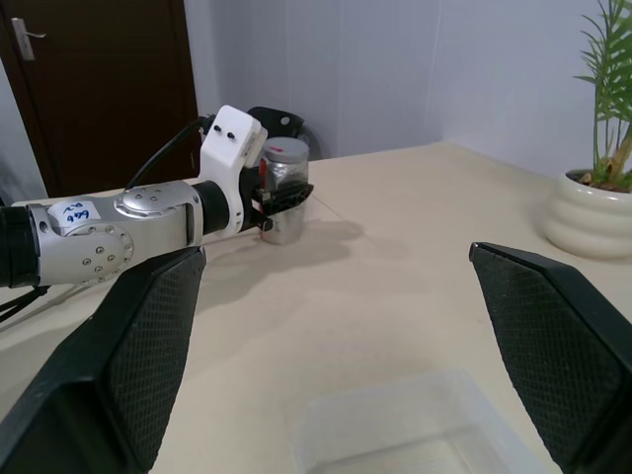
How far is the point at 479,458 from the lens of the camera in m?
0.21

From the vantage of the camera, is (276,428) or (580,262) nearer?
(276,428)

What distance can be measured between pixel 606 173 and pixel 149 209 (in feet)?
1.46

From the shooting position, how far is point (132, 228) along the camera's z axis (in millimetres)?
277

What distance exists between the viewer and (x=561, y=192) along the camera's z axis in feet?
1.34

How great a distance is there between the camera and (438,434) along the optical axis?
227 mm

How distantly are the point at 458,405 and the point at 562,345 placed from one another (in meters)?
0.20

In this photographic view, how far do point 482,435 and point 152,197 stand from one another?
0.27 meters

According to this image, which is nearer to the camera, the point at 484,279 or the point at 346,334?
the point at 484,279

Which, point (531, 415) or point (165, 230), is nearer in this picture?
point (531, 415)

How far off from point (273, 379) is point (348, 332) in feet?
0.24

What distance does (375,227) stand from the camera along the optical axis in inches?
18.85

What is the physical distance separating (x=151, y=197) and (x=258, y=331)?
133 mm

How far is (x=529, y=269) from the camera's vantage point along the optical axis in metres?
0.08

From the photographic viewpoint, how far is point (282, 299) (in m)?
0.35

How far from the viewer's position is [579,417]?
0.208 feet

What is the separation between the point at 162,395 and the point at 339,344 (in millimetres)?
239

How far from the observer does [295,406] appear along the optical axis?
248 millimetres

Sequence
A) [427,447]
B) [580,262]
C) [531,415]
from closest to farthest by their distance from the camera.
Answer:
1. [531,415]
2. [427,447]
3. [580,262]

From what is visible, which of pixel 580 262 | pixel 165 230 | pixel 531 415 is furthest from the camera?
pixel 580 262

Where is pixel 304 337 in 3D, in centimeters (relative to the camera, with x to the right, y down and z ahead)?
(-0.6, 8.1, 30.6)

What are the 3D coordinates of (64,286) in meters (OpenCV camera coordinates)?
(-0.234, 0.050, 0.364)

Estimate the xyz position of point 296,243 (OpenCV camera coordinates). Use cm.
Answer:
(-1.7, 1.1, 44.2)
